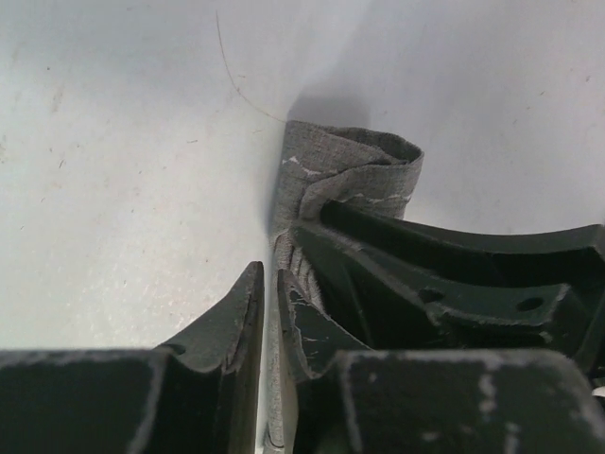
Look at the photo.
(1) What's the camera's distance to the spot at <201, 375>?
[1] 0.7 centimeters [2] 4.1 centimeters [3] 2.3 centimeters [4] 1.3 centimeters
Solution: [2] 4.1 centimeters
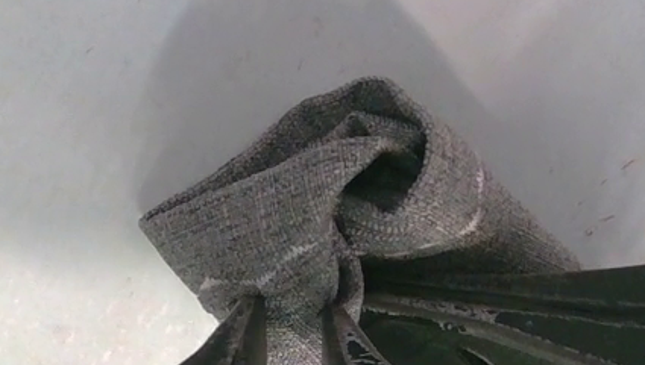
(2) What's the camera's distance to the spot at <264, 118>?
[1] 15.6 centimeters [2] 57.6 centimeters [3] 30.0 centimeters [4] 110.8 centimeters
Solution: [1] 15.6 centimeters
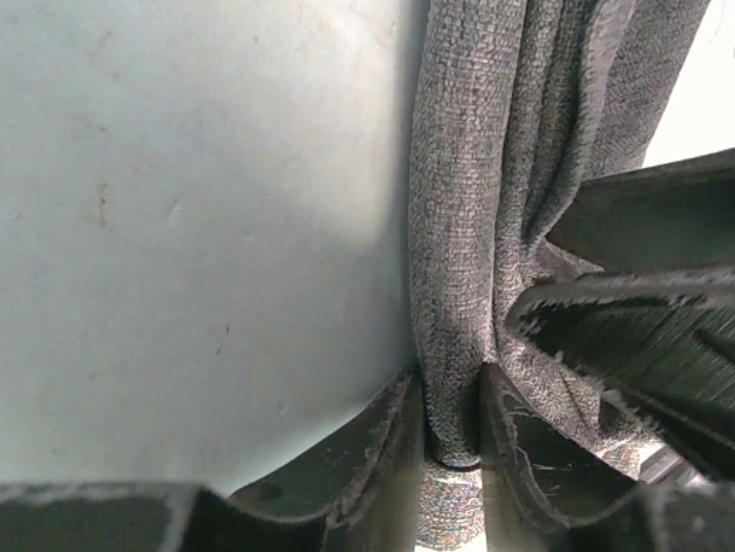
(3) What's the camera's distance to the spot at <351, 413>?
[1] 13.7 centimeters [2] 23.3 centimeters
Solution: [1] 13.7 centimeters
